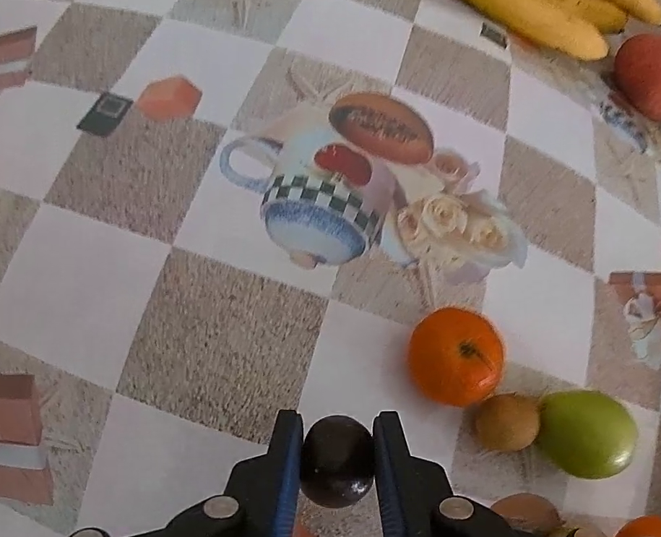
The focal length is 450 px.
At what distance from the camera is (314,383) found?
6.40 inches

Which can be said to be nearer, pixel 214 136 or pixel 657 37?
pixel 214 136

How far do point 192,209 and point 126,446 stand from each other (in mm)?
97

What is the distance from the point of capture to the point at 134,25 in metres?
0.203

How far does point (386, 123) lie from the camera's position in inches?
8.33

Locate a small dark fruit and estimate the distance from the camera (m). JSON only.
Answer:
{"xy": [336, 462], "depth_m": 0.113}

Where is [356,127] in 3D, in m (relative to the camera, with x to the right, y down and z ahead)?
(0.012, -0.068, 0.207)

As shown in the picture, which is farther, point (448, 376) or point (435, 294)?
point (435, 294)

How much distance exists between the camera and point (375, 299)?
0.179 m

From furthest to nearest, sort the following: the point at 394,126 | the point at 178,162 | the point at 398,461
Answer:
the point at 394,126 > the point at 178,162 > the point at 398,461

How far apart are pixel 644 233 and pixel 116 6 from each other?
0.348 metres

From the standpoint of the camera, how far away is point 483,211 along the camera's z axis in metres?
0.206

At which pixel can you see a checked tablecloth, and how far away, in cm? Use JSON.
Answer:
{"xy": [195, 303], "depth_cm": 16.4}

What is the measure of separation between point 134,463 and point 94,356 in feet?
0.140

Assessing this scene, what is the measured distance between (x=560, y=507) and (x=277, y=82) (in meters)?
0.245

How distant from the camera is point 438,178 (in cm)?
20.6

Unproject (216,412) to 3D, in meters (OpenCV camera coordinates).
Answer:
(-0.042, 0.052, 0.151)

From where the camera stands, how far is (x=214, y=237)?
0.175m

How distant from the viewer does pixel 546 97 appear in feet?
0.811
